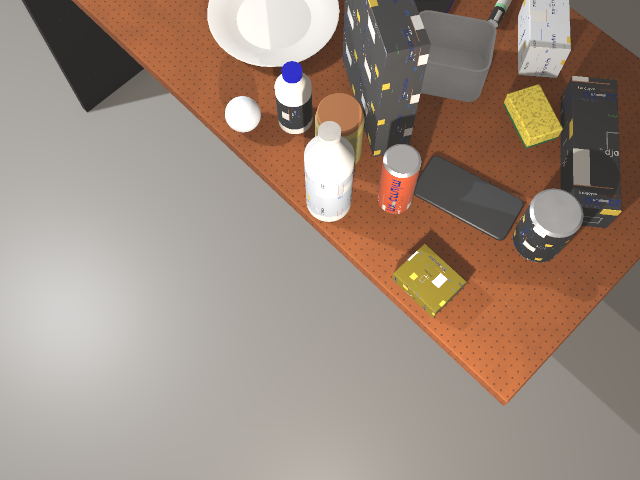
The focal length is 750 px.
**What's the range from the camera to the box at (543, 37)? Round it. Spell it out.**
One hundred nineteen centimetres.

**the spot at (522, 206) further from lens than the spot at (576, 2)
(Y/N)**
N.

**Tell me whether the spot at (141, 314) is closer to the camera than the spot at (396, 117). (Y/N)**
N.

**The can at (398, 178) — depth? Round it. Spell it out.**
One hundred four centimetres.

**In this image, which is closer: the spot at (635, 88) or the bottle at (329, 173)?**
The bottle at (329, 173).

